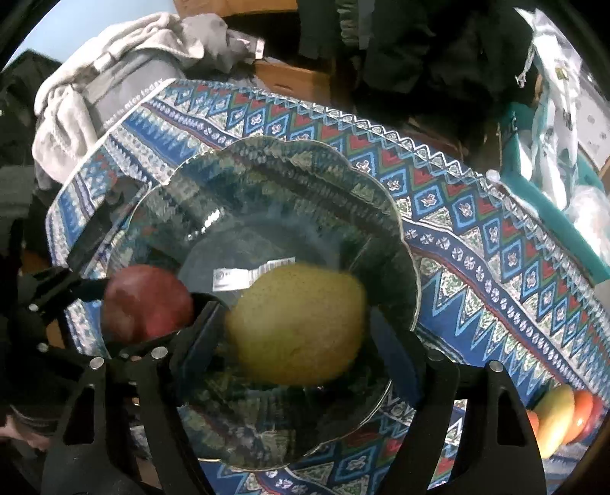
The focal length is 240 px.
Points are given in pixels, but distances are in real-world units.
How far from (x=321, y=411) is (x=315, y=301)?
0.080 metres

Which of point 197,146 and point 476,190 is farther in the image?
point 197,146

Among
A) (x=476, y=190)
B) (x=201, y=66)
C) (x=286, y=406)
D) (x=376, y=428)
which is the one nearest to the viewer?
(x=376, y=428)

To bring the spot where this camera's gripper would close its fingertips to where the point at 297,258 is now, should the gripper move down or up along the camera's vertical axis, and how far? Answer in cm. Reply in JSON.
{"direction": "up", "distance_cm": 2.7}

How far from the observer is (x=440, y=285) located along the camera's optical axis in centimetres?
14.1

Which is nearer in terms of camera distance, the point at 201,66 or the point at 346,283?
the point at 346,283

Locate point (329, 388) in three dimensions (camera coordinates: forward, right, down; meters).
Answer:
(0.132, 0.023, 0.092)

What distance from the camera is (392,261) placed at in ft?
0.416

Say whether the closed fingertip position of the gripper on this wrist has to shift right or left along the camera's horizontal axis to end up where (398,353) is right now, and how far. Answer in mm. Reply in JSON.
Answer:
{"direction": "right", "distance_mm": 39}

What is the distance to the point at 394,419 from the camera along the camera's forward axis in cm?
11.3

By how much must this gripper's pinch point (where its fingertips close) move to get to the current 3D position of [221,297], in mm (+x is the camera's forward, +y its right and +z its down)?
(58, -63, 6)

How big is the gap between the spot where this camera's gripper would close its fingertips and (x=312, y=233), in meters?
0.073

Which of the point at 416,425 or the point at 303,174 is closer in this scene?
the point at 416,425

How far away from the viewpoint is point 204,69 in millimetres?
515

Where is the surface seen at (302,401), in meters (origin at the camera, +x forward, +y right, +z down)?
(0.134, 0.005, 0.105)

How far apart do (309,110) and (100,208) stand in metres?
0.318

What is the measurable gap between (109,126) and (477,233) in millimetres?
603

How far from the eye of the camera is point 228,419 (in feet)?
0.459

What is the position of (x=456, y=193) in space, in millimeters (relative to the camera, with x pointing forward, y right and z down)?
(167, 141, -47)

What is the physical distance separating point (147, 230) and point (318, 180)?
166mm

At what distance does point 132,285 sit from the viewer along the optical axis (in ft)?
0.428

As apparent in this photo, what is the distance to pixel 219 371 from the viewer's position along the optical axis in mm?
160

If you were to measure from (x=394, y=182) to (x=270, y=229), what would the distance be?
121 mm

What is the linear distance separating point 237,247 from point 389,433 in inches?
7.47

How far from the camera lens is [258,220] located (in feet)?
0.668

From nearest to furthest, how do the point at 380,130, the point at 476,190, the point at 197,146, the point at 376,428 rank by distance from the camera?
1. the point at 376,428
2. the point at 476,190
3. the point at 380,130
4. the point at 197,146

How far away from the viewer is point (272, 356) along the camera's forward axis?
109mm
